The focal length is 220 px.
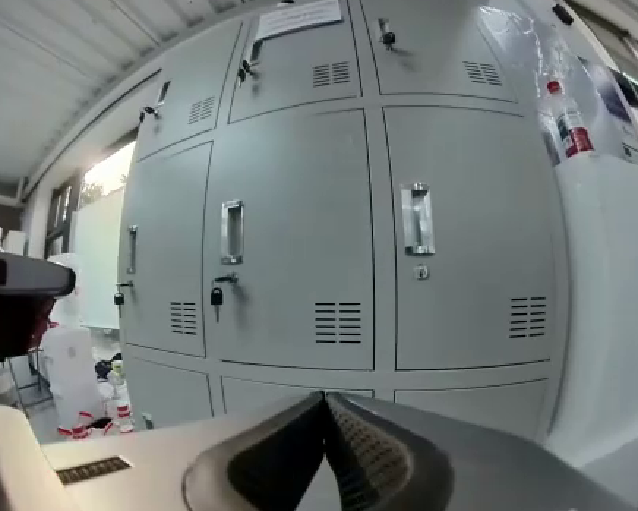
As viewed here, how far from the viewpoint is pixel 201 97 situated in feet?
1.46

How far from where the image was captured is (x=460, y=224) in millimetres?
290

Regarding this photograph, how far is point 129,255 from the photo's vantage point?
1.404 ft

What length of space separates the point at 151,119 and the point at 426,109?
66.4 cm

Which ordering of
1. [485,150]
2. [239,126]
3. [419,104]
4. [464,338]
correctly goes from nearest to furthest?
[464,338]
[485,150]
[419,104]
[239,126]

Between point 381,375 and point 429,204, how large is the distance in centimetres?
25.9

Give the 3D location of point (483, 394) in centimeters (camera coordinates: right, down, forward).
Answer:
(25.0, 20.1, 24.5)

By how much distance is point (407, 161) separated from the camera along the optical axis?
31.9 cm

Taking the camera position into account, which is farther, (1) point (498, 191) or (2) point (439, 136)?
(2) point (439, 136)

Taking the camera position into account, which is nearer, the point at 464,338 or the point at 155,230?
the point at 464,338

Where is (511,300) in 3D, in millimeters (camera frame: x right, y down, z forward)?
(282, 58, 257)

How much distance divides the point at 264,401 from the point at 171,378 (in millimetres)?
217

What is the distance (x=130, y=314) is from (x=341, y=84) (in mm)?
650

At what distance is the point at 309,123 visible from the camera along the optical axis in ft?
1.20

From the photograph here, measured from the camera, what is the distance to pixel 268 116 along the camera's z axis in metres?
0.39

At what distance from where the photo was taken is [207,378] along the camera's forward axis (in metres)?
0.34

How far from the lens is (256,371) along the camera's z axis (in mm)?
323

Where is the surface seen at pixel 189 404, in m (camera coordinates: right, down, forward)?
(-0.263, 0.291, 0.345)

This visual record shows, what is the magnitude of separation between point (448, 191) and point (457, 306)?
0.17 meters

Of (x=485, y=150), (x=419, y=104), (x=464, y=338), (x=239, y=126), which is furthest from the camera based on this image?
(x=239, y=126)

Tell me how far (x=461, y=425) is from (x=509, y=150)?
422 mm

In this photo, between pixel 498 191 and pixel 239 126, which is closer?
pixel 498 191

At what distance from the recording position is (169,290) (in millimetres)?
385
